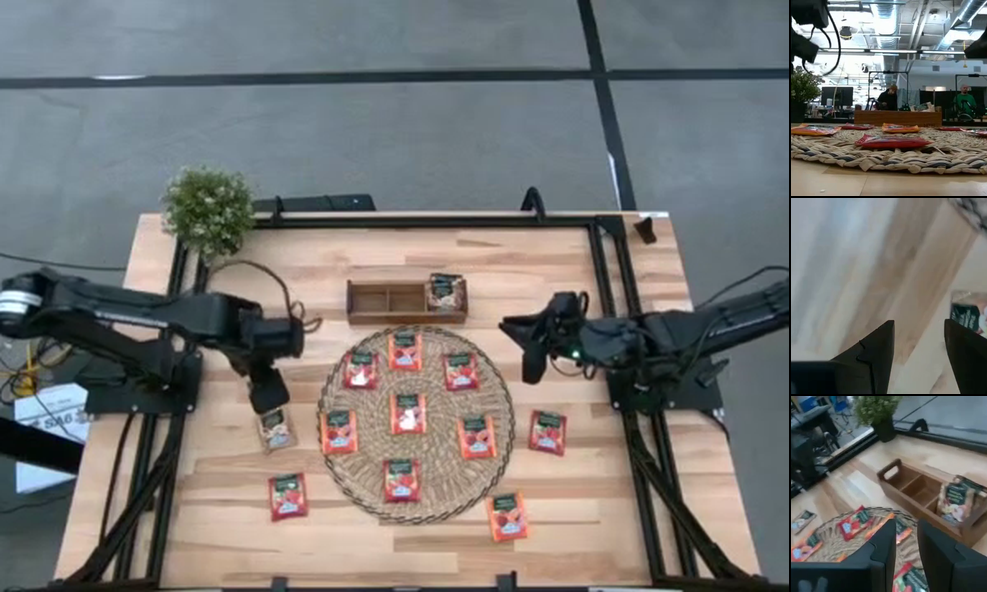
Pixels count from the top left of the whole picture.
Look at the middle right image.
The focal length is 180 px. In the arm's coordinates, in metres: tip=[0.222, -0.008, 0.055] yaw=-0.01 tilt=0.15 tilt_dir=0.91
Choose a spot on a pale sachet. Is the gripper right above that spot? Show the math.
Pale sachet: at (986, 320)
Spot straight below the gripper: (907, 299)
Error right in the image ≈ 0.089 m
Error up in the image ≈ -0.027 m
Image right, in the arm's axes = (cos(yaw), sin(yaw)) = (cos(-0.01), sin(-0.01)) = (1.000, -0.010)
Image up, in the arm's axes = (-sin(yaw), cos(yaw)) = (0.010, 1.000)
Move = error right × image right + error up × image up = 0.089 × (1.000, -0.010) + (-0.027) × (0.010, 1.000) = (0.089, -0.028) m
Target = tip + move = (0.222, -0.008) + (0.089, -0.028) = (0.311, -0.036) m
Length of the move = √(0.089² + (-0.028)²) = 0.093 m
Lined up (within 0.02 m)? 0.093 ≥ 0.02, so no
